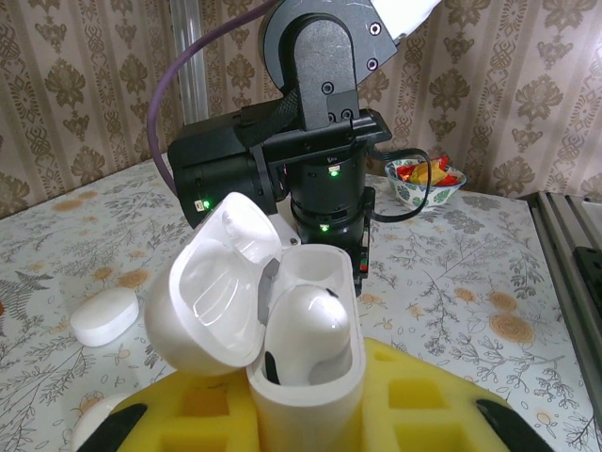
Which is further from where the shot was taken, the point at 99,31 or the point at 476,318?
the point at 99,31

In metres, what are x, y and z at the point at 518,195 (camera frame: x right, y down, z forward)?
(0.397, -0.058, 0.673)

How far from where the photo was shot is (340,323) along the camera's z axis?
2.55 inches

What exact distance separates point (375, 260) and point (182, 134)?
29.1 cm

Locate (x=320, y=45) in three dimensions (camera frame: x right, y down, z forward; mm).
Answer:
(8, -92, 186)

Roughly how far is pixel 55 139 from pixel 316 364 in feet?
2.177

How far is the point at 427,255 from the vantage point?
0.461 m

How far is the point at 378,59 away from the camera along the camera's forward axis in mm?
205

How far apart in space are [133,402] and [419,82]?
697mm

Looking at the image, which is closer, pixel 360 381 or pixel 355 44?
pixel 360 381

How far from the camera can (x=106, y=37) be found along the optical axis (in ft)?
2.034

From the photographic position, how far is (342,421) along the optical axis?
59 mm

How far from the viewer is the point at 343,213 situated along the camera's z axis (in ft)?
0.864

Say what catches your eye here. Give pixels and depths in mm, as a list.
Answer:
- white charging case [306, 414]: 56 mm
- white pebble case [105, 315]: 316 mm

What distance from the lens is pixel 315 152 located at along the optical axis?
22.4cm

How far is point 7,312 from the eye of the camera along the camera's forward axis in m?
0.350

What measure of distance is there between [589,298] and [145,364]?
45.0 cm

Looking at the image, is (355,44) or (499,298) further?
(499,298)
